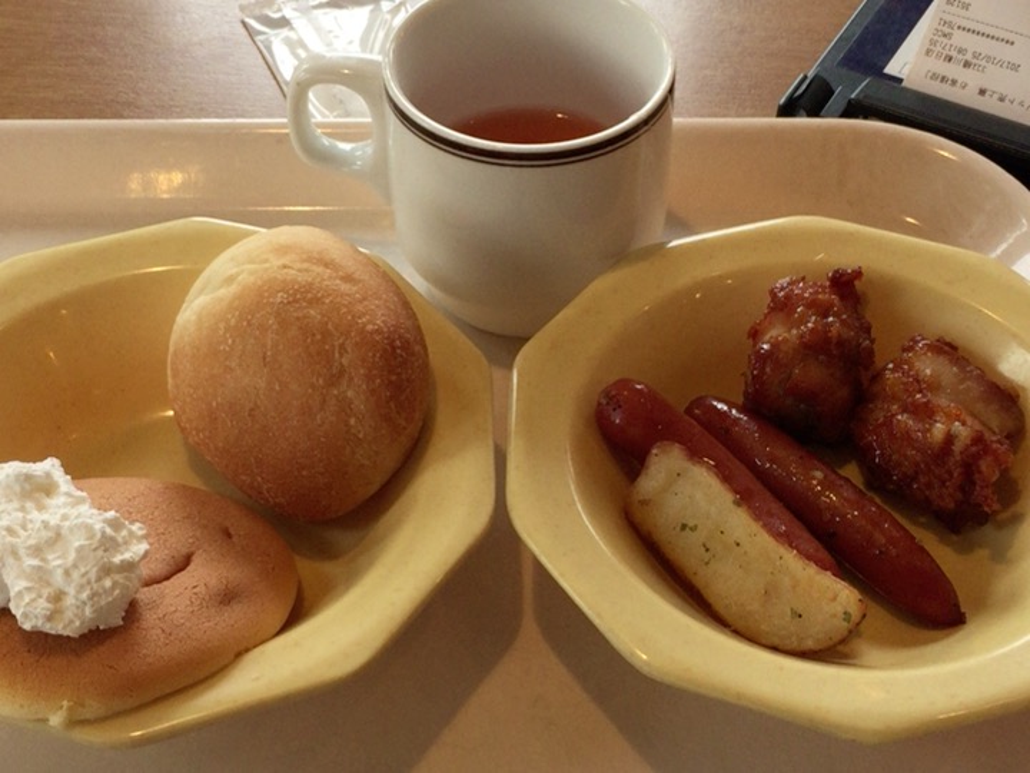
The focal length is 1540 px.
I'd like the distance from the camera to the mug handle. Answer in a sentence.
Measured from the camera, the mug handle is 46.7 cm away.
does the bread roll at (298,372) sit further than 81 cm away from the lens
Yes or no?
no
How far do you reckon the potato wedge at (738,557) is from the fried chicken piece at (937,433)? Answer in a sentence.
distance from the potato wedge at (738,557) to the fried chicken piece at (937,433) is roughly 6.4 cm
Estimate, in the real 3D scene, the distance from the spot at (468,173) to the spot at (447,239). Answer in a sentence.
Measured point to point, the spot at (468,173) and the spot at (447,239) are 3.0 cm apart.
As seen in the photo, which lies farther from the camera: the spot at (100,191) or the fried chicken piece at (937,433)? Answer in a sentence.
Comparing how far the spot at (100,191) and the fried chicken piece at (937,433) are from the camera, the farther is the spot at (100,191).
